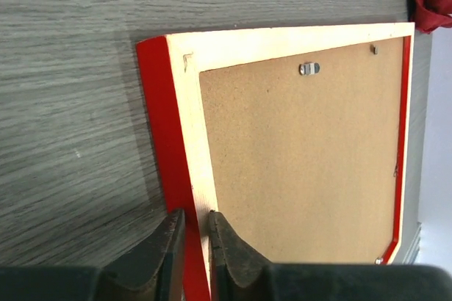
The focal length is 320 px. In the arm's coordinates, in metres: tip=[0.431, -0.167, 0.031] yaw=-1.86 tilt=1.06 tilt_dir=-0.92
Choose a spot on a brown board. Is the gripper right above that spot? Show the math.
Brown board: pixel (302, 130)
Spot straight below the gripper: (194, 216)
Error right in the picture ≈ 0.119 m
Error up in the picture ≈ 0.046 m
Picture right, in the arm's axes = (cos(yaw), sin(yaw)) = (cos(-1.86), sin(-1.86)) = (-0.285, -0.958)
Picture up, in the arm's axes = (-sin(yaw), cos(yaw)) = (0.958, -0.285)
Move = error right × picture right + error up × picture up = 0.119 × (-0.285, -0.958) + 0.046 × (0.958, -0.285) = (0.010, -0.127) m
New position = tip + move = (0.431, -0.167) + (0.010, -0.127) = (0.441, -0.294) m
Length of the move = √(0.010² + (-0.127)²) = 0.127 m
Lined up (within 0.02 m)? 0.127 ≥ 0.02, so no
